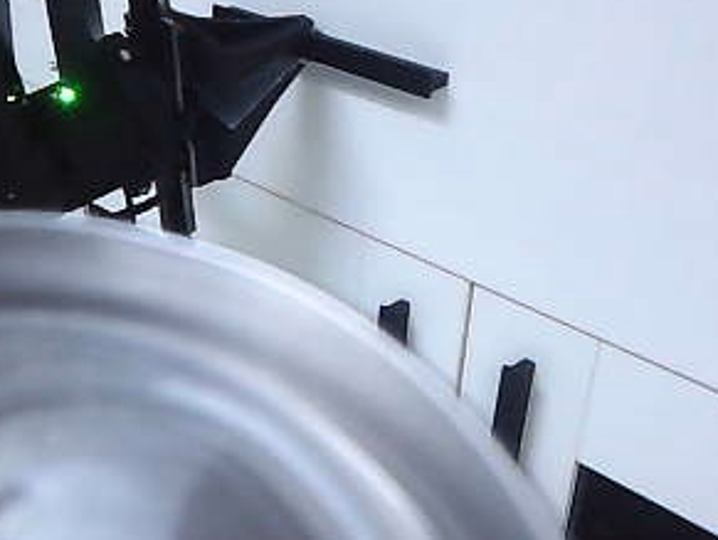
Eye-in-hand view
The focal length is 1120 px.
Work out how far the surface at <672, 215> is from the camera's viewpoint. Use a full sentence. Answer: The surface at <672, 215> has a depth from the camera of 488 mm.
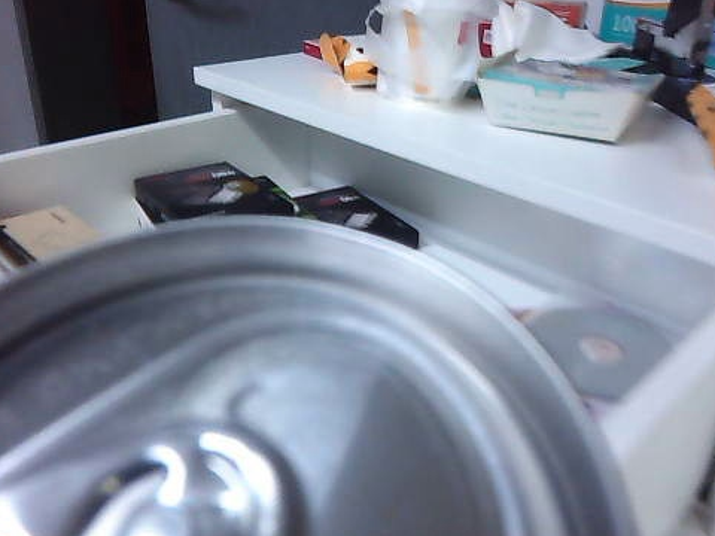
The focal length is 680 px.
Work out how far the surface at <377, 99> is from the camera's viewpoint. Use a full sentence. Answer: The surface at <377, 99> has a depth from the camera of 652 mm.
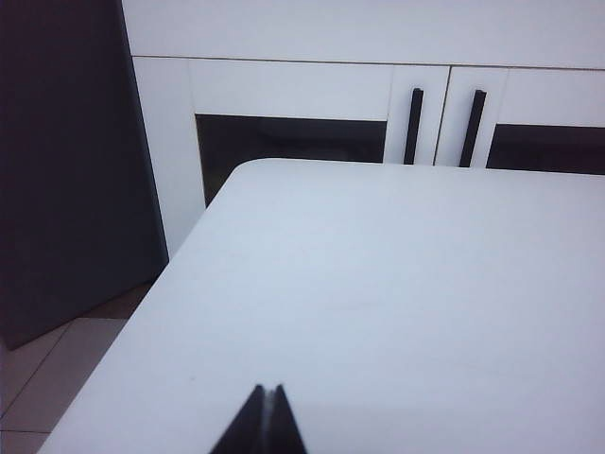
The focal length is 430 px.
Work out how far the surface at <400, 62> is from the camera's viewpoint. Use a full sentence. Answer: The surface at <400, 62> has a depth from the camera of 532 mm.
